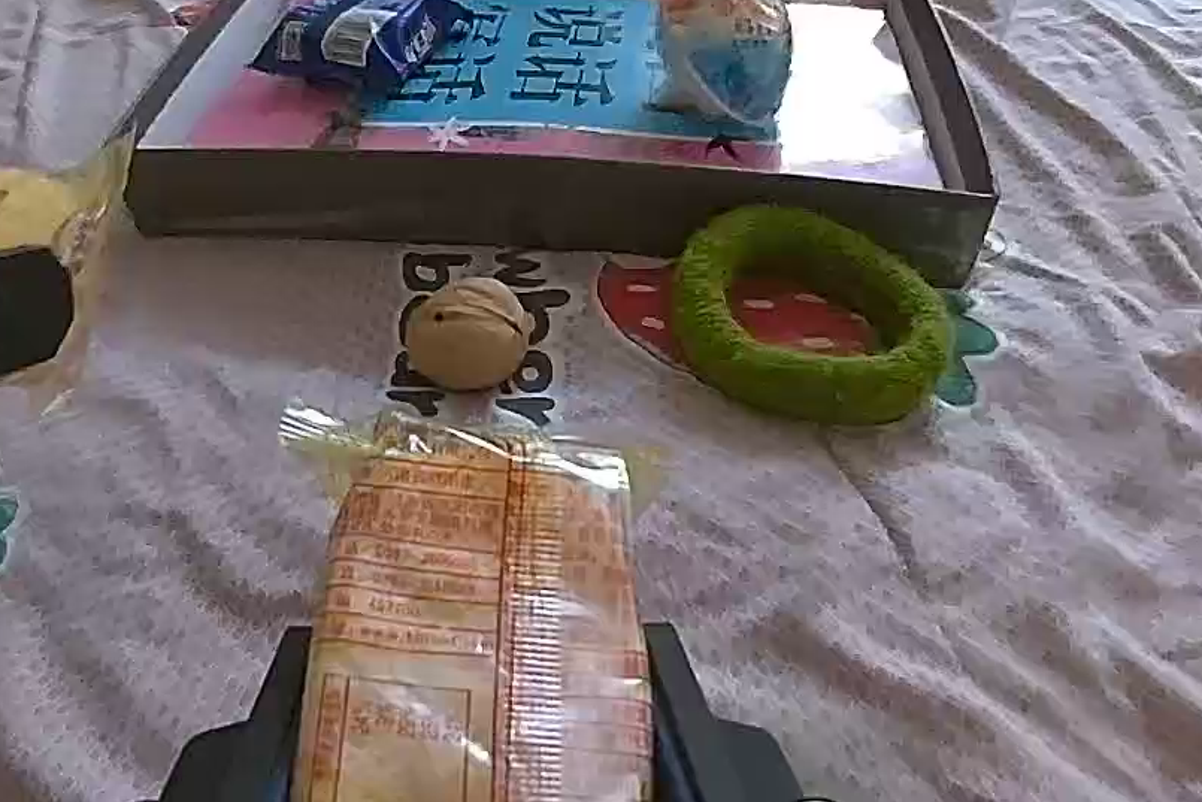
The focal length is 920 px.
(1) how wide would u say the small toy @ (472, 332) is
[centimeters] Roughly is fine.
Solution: Around 3 centimeters
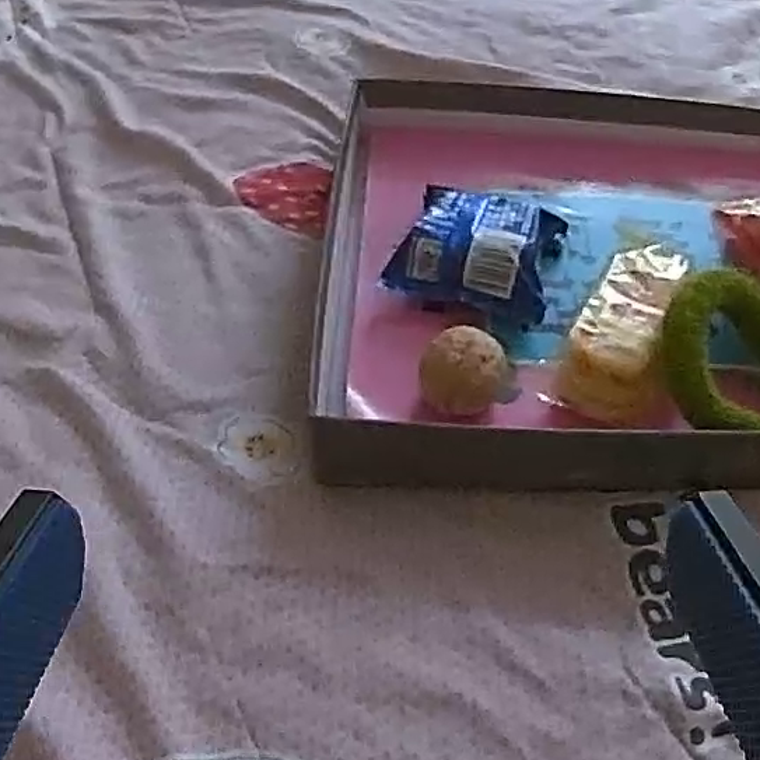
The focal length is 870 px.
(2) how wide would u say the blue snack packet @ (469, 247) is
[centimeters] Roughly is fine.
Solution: Around 6 centimeters
